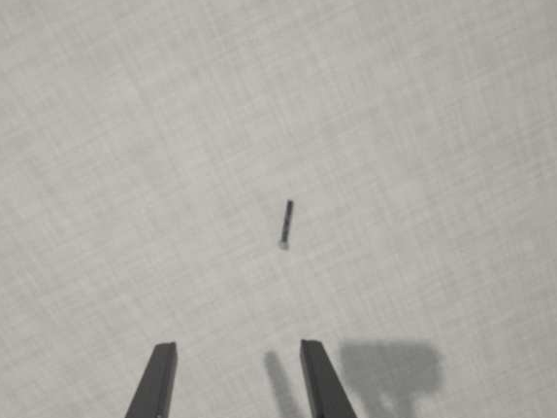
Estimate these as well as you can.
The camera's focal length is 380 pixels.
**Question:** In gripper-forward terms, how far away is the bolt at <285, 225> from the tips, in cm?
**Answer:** about 11.5 centimeters

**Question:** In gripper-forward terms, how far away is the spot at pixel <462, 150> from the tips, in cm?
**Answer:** about 13.8 centimeters

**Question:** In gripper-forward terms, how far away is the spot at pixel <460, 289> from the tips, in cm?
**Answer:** about 11.5 centimeters

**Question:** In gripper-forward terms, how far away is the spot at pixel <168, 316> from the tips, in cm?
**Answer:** about 10.0 centimeters

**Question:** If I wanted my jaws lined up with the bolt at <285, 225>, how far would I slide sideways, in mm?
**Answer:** right 31 millimeters

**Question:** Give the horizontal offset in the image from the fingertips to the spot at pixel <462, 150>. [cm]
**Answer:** right 14.3 centimeters

